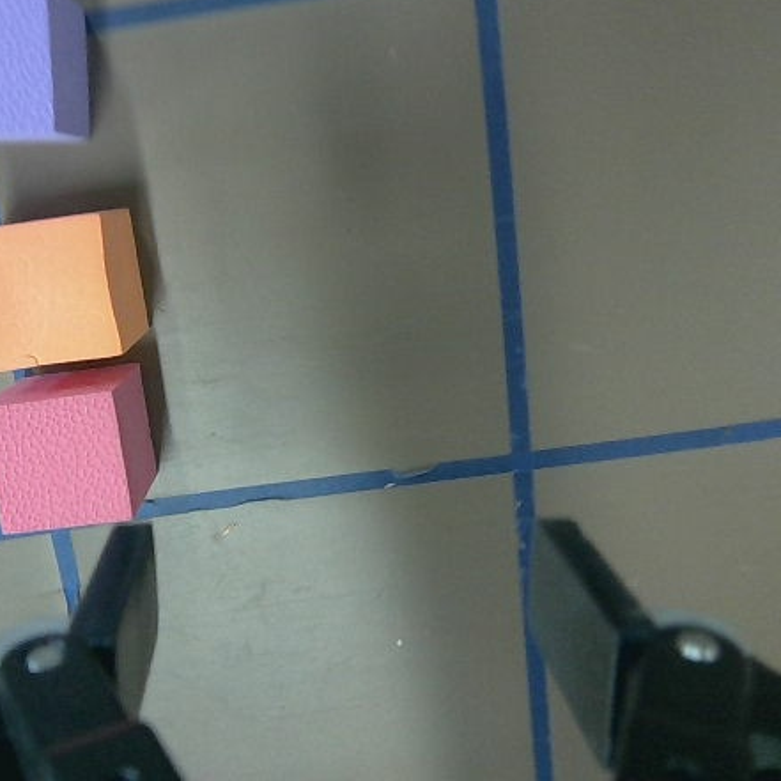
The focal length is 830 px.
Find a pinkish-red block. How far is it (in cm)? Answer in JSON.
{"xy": [68, 443], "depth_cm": 36.1}
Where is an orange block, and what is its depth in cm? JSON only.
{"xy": [55, 294], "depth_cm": 34.7}
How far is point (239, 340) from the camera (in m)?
0.408
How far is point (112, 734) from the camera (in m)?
0.083
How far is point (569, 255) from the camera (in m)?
0.394
